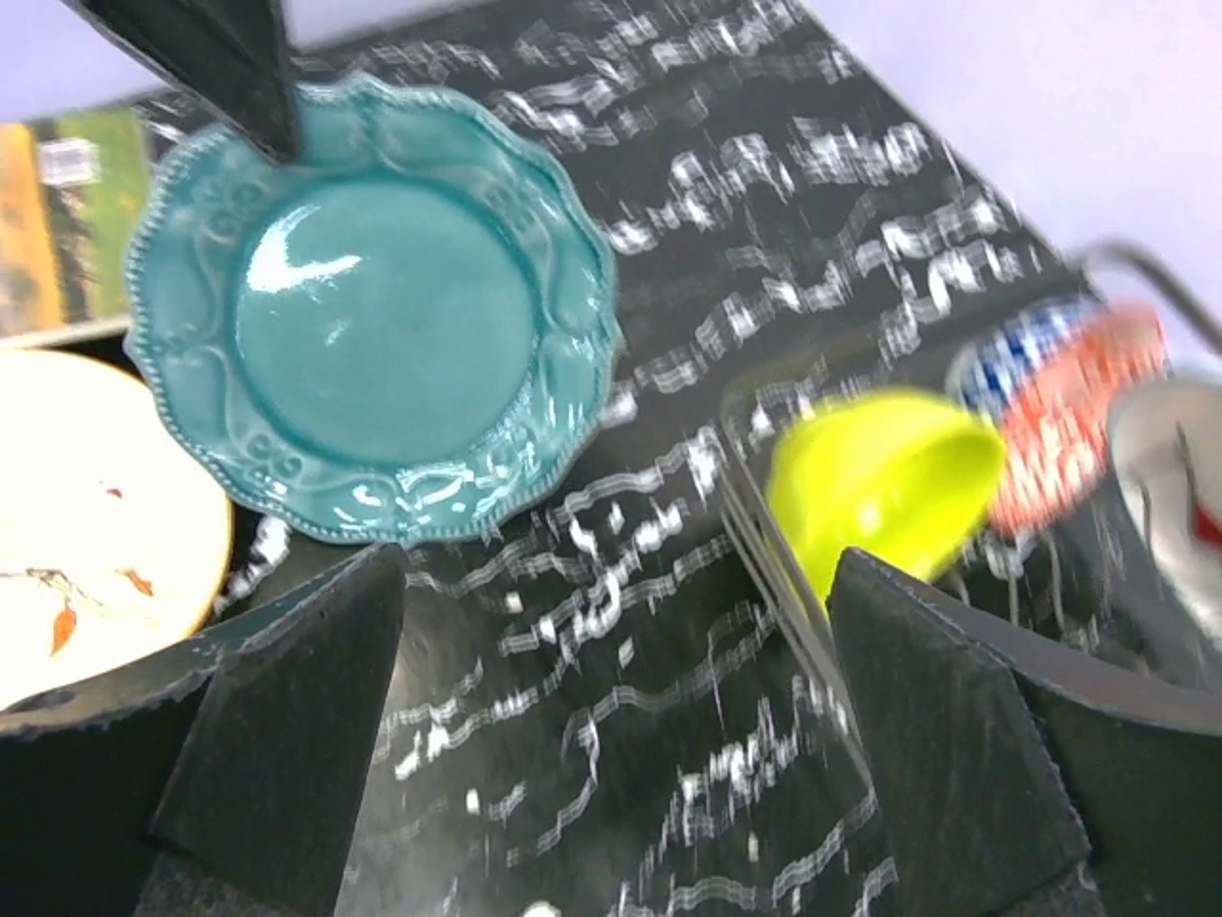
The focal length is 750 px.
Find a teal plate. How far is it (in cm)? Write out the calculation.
Location: (375, 333)
Edge pixels: (132, 309), (613, 309)
Size in pixels = 613 − 132 = 481 px
Physical size ≈ 18.9 cm
Depth = focal length × physical size / size in pixels = 750 × 18.9 / 481 = 29.5 cm
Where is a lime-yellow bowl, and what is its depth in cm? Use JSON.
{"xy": [842, 469], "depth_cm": 28.1}
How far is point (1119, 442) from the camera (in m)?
0.363
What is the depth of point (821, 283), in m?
0.476
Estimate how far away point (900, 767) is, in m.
0.111
